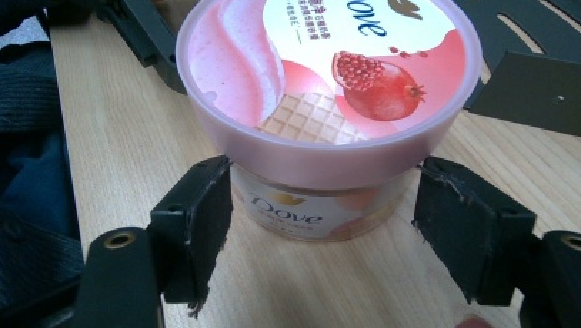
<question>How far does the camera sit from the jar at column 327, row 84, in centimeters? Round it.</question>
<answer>8 cm</answer>
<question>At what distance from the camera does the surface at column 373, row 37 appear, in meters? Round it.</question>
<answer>0.08 m</answer>
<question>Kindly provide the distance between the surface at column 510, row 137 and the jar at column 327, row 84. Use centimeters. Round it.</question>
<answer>14 cm</answer>
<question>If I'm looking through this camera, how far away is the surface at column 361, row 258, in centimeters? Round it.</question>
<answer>13 cm</answer>
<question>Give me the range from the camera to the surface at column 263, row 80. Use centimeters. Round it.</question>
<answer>8 cm</answer>
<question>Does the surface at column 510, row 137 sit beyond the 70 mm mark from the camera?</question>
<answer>yes</answer>
